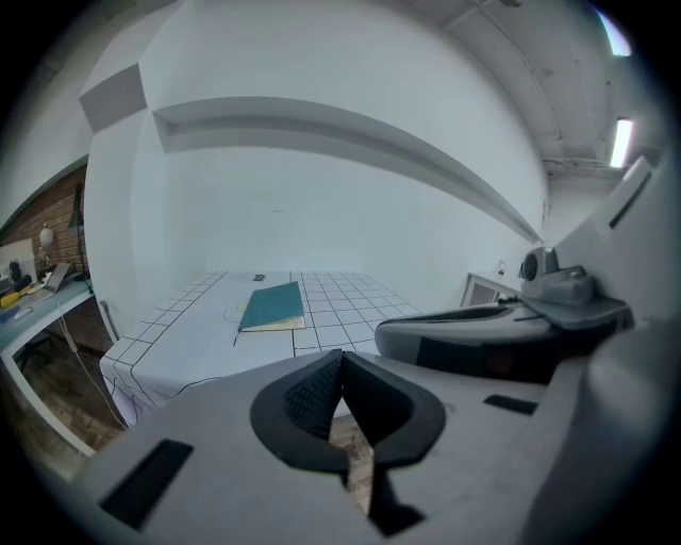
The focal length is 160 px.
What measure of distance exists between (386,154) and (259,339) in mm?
992

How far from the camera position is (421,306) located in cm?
114.5

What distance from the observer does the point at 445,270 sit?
1132 millimetres

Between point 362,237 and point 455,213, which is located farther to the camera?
point 455,213

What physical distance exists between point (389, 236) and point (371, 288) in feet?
1.305

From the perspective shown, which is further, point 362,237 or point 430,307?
point 430,307

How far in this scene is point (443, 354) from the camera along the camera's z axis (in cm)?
6.5

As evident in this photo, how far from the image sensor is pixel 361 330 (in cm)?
36.5

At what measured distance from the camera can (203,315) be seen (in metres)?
0.328

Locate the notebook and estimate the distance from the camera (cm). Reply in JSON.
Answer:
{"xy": [271, 307], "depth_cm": 38.1}

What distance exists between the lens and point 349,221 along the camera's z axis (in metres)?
0.791

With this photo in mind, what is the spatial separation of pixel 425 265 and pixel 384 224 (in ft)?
1.463

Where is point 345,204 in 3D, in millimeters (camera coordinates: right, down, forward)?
(22, -333, 761)

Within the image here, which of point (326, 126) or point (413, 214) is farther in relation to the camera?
point (413, 214)

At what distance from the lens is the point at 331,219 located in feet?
2.496

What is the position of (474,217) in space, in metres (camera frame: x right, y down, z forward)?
(1.137, -0.465, 1.105)

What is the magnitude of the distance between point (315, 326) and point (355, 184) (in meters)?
0.697

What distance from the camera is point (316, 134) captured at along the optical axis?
0.619 m
